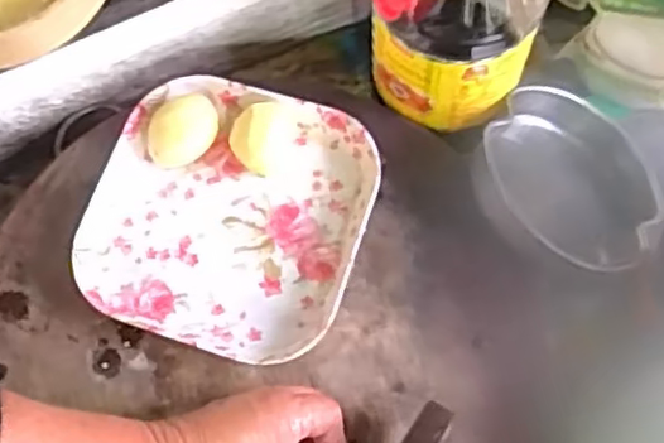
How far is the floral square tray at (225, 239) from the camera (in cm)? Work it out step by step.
Edges: (99, 177), (354, 266)
Real span ≈ 17.8 cm
Span in the image = √((354 − 99)² + (266 − 177)²) = 270 px
Focal length ≈ 810 px
Distance = focal length × real span / span in the image = 810 × 17.8 / 270 = 53.4 cm
